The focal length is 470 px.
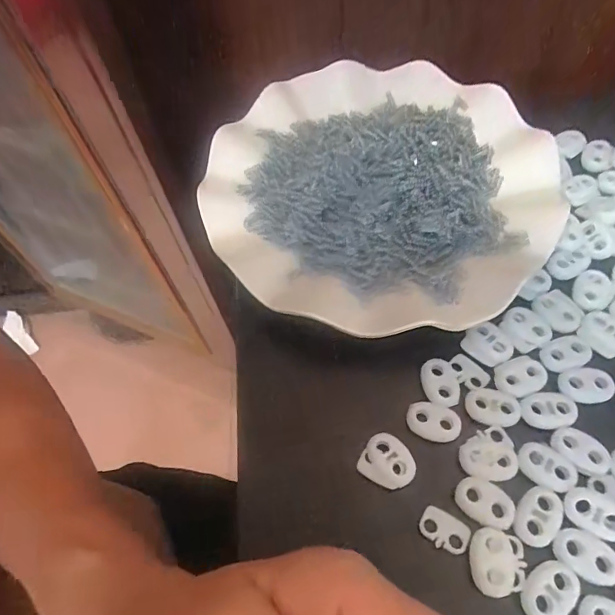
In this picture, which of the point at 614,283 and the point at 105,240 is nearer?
the point at 614,283

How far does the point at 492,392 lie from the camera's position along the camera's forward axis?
203 mm

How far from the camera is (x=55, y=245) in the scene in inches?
31.08

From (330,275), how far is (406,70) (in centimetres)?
16.2

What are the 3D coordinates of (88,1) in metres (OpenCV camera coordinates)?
(-0.127, -0.177, 0.272)

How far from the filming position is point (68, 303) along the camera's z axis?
1.073 metres

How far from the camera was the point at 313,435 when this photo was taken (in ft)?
0.820

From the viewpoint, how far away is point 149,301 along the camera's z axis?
769mm

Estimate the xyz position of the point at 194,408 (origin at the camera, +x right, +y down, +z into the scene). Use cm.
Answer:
(-26.0, 23.2, 108.0)

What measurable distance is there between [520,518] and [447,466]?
32 millimetres

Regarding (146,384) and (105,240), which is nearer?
(105,240)

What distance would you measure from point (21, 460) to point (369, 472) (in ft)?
0.497

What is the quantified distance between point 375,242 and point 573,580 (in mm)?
159

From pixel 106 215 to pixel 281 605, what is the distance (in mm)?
583

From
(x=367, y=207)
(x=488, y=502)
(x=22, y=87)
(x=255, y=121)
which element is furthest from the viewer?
(x=22, y=87)

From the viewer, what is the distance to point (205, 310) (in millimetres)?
720

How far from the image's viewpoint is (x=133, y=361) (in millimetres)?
1082

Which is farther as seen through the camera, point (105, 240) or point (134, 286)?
point (134, 286)

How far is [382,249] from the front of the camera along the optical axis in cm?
23.7

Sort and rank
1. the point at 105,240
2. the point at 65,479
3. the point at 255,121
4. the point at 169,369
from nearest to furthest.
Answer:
the point at 65,479
the point at 255,121
the point at 105,240
the point at 169,369

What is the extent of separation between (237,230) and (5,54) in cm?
38.6

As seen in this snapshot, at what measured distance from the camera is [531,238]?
22.5cm

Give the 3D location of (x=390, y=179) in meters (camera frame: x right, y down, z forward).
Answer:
(0.043, -0.067, 0.246)
